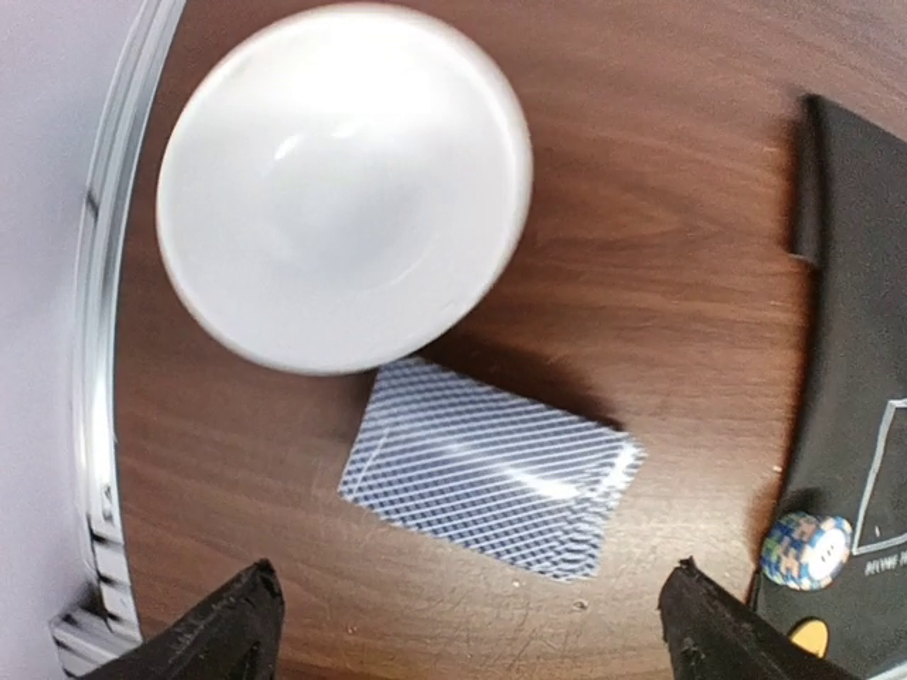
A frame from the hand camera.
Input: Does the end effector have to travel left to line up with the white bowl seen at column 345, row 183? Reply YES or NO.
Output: YES
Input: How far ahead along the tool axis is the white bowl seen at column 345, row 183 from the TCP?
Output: 10 cm
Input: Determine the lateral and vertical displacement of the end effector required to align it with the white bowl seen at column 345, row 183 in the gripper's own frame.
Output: left by 4 cm and up by 8 cm
